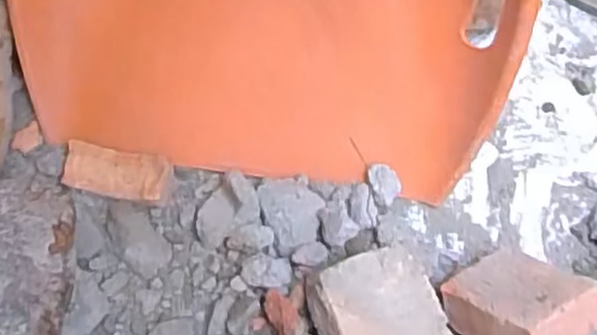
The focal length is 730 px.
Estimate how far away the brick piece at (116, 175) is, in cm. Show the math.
Edges: (64, 163), (169, 184)
Physical span ≈ 9.3 cm
Span in the image = √((169 − 64)² + (184 − 163)²) = 107 px
Distance from the camera = focal length × physical span / span in the image = 730 × 9.3 / 107 = 63.4 cm
